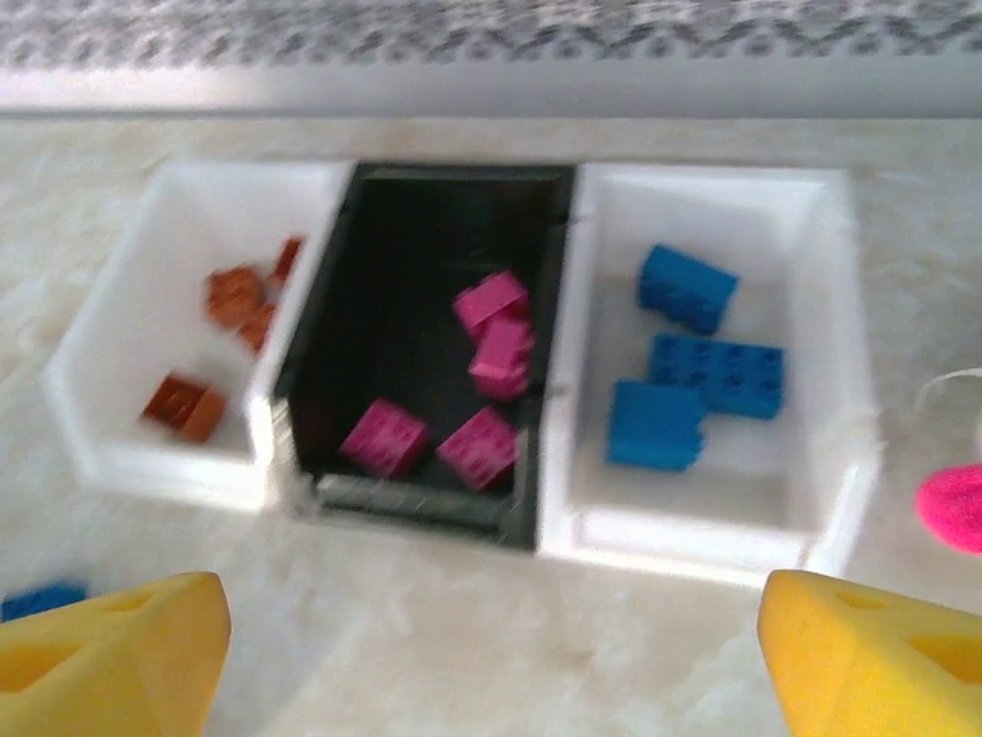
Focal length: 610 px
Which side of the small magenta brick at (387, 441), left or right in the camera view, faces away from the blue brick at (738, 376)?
left
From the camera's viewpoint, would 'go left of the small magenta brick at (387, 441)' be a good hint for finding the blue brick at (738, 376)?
no
